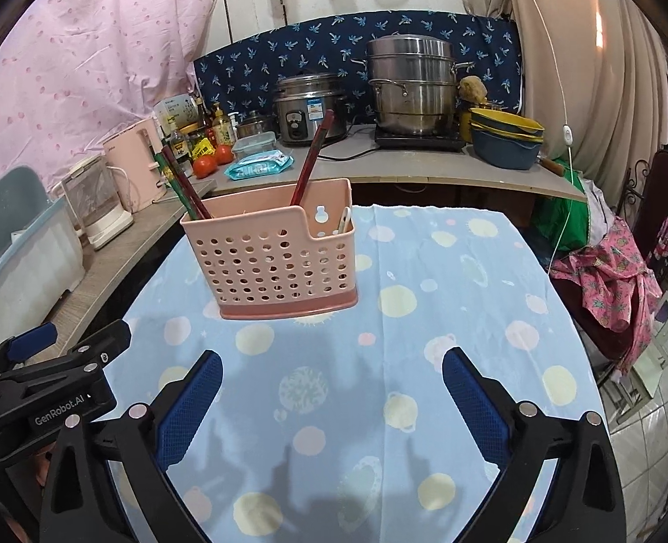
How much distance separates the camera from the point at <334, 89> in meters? 0.784
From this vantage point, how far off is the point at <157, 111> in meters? 0.831
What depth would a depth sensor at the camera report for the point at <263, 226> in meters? 0.256
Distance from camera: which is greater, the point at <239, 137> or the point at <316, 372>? point at <239, 137>
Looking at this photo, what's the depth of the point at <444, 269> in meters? 0.370
